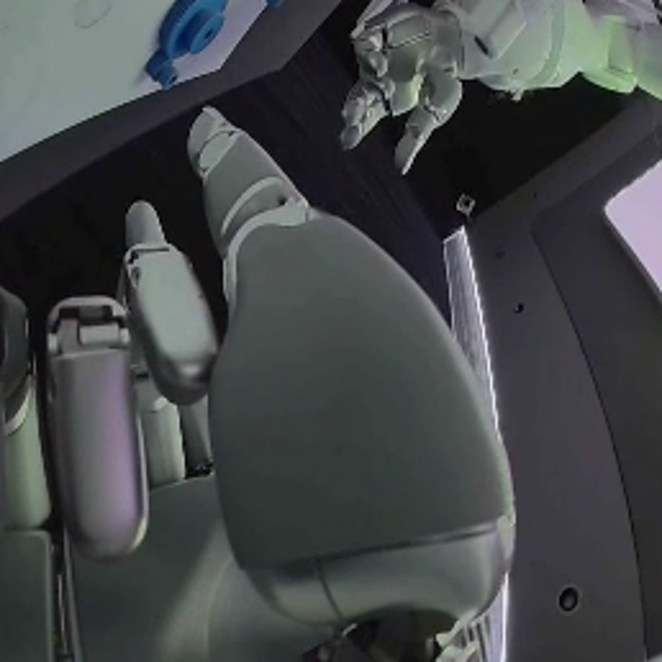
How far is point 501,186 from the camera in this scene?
287.9 centimetres

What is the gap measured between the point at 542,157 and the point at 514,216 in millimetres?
485

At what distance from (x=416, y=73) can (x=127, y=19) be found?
28.2 cm

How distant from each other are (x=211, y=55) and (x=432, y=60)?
0.233 meters

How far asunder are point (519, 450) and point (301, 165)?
4.953ft

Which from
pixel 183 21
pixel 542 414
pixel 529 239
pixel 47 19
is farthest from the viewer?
pixel 529 239

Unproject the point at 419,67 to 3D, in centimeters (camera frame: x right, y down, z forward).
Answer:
(10.3, -21.0, 31.5)

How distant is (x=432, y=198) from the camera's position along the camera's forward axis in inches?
118.29

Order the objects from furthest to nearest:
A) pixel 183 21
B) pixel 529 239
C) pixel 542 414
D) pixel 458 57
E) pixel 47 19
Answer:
1. pixel 529 239
2. pixel 542 414
3. pixel 458 57
4. pixel 183 21
5. pixel 47 19

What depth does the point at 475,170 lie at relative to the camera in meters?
2.903

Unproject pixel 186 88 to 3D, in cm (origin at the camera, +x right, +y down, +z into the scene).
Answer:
(-15.8, -22.4, 32.9)

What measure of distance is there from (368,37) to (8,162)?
310 millimetres

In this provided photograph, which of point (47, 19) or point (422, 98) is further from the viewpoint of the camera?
point (422, 98)

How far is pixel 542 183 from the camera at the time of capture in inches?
102.84

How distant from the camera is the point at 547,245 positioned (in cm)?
225.1

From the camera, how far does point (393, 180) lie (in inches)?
93.65

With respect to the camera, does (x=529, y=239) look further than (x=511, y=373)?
Yes

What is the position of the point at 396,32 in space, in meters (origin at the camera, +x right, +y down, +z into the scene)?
(0.079, -0.234, 0.297)

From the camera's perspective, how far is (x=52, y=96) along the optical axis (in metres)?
0.131

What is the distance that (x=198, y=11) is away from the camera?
0.591ft

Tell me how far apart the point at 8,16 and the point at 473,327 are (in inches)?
98.82

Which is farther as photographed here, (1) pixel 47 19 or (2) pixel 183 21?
(2) pixel 183 21

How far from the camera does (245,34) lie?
33.4cm
